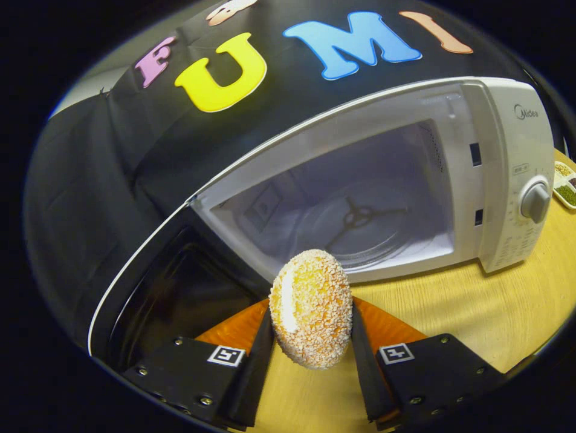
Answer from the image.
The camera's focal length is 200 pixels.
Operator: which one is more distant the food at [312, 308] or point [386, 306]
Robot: point [386, 306]
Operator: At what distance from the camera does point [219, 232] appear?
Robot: 24.9cm
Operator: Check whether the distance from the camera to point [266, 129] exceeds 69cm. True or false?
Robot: false
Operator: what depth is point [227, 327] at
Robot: 9.5cm
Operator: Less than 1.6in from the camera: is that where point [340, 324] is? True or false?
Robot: false
